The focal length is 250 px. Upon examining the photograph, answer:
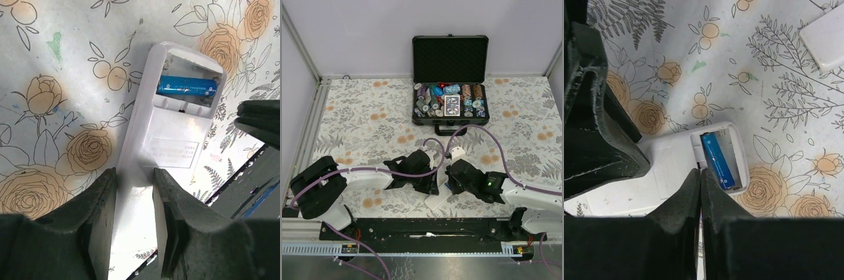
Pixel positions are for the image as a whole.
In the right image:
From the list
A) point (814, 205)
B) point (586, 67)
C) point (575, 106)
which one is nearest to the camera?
point (586, 67)

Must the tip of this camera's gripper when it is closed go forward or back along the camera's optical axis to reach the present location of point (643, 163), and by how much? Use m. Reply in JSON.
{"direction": "forward", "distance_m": 0.024}

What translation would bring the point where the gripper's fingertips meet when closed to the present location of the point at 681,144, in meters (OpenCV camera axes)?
(-0.015, -0.017, 0.036)

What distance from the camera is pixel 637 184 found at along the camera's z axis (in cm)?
19.5

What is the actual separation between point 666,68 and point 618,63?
0.040 metres

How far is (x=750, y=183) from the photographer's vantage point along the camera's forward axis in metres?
0.198

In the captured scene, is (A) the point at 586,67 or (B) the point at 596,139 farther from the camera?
(B) the point at 596,139

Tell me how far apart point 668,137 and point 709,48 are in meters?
0.075

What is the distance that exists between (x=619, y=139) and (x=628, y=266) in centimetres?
10.8

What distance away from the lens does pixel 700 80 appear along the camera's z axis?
0.195 metres

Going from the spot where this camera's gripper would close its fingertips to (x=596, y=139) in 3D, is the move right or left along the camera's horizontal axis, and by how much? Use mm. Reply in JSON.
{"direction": "left", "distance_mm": 54}

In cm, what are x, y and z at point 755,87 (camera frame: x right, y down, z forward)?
(3.9, -3.9, 18.9)

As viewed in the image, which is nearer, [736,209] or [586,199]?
[736,209]

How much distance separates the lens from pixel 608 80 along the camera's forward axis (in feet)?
0.680

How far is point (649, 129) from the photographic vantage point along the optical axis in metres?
0.206

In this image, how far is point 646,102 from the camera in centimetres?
20.4

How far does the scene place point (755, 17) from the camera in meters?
0.184

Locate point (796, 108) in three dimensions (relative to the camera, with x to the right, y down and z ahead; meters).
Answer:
(0.068, -0.023, 0.187)

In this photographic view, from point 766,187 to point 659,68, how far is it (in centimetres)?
12.6

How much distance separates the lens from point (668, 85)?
20.0cm

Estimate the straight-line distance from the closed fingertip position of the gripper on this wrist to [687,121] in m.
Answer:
0.063

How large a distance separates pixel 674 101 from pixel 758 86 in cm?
6.6

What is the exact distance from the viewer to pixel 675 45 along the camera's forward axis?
0.195 m

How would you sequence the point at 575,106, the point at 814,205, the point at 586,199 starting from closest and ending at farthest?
the point at 575,106 → the point at 814,205 → the point at 586,199

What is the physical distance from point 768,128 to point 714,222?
131mm

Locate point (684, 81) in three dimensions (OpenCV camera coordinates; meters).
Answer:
(-0.016, -0.046, 0.197)

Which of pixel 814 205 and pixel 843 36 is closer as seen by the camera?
pixel 843 36
